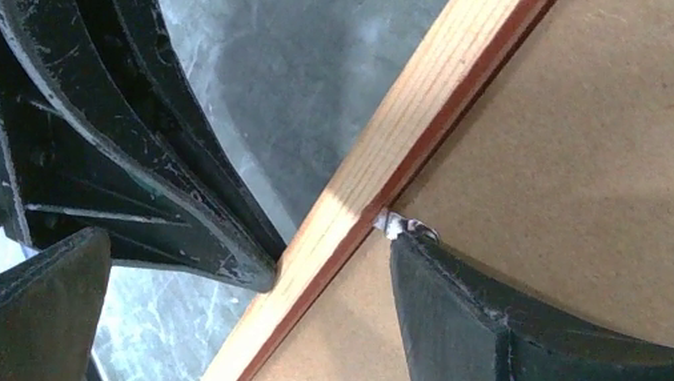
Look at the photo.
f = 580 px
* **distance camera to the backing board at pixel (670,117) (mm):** 109
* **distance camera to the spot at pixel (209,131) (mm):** 175
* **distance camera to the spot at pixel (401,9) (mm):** 156
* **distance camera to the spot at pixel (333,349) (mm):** 188
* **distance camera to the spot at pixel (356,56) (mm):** 171
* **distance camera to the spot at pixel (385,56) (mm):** 163
